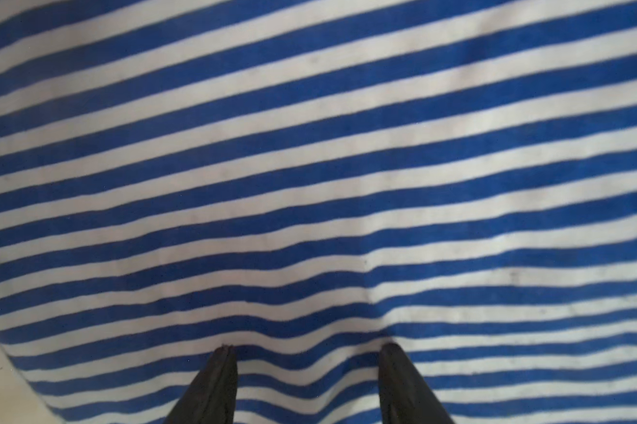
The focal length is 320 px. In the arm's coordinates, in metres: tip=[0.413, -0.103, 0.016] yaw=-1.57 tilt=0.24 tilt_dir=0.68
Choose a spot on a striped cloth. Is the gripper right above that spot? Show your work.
Striped cloth: at (303, 134)
Spot straight below the gripper: (302, 361)
Error right in the picture ≈ 0.001 m
Error up in the picture ≈ 0.064 m
Picture right, in the arm's axes = (cos(yaw), sin(yaw)) = (cos(-1.57), sin(-1.57)) = (0.001, -1.000)
Picture up, in the arm's axes = (-sin(yaw), cos(yaw)) = (1.000, 0.001)
Move = error right × picture right + error up × picture up = 0.001 × (0.001, -1.000) + 0.064 × (1.000, 0.001) = (0.064, -0.001) m
Target = tip + move = (0.413, -0.103) + (0.064, -0.001) = (0.477, -0.104) m
Distance to move = √(0.064² + (-0.001)²) = 0.064 m
Lined up (within 0.02 m)? 0.064 ≥ 0.02, so no
